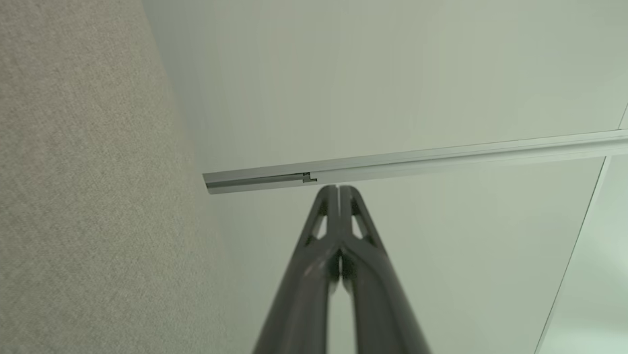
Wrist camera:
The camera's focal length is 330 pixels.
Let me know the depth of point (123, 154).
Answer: 10.2 in
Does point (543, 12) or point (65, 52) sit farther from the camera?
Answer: point (543, 12)
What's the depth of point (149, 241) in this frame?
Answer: 11.2 in
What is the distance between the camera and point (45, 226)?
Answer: 7.4 in
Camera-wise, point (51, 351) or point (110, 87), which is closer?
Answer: point (51, 351)
